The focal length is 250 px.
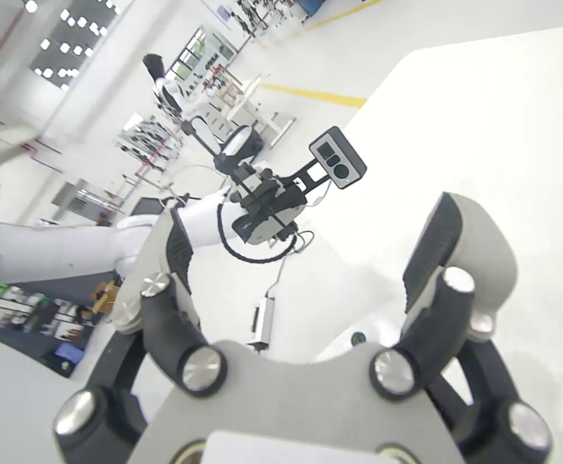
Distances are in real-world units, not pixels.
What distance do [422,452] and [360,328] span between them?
774mm

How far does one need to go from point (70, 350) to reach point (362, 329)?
494.8cm

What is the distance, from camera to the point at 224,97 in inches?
106.37

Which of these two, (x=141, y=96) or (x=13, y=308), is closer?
(x=13, y=308)

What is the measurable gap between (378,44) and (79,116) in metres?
6.450

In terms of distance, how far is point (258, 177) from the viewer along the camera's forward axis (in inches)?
8.53

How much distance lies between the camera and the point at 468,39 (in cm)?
135.2

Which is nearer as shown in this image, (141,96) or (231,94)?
(231,94)

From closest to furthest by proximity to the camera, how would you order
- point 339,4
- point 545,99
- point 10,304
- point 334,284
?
point 545,99 < point 334,284 < point 339,4 < point 10,304

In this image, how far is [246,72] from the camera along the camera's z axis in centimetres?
536.9

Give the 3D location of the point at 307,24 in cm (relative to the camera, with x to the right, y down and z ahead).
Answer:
(49.4, -402.2, 423.9)

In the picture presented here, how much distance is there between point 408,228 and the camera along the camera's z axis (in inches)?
17.59

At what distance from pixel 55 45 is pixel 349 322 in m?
7.739

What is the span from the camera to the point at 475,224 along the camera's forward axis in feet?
0.248

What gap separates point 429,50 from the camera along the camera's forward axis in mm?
604

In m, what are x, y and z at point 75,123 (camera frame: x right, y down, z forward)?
(-4.522, -2.451, 5.600)

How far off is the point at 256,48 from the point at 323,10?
7.345ft

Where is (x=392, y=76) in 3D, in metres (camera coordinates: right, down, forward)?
(0.341, -0.478, 0.677)

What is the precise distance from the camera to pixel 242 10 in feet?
17.102

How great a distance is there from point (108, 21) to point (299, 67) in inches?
192.01

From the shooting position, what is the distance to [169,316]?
0.264 ft

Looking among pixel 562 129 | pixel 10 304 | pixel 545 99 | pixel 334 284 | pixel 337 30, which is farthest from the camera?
pixel 10 304

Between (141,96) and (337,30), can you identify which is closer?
(337,30)
